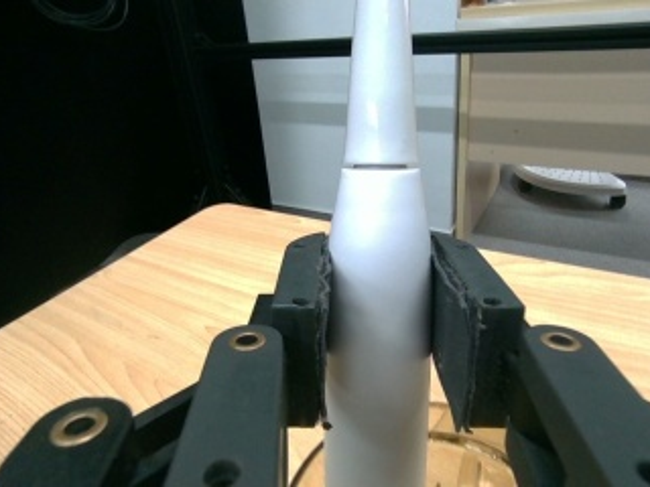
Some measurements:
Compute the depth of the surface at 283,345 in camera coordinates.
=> Approx. 7.1 cm
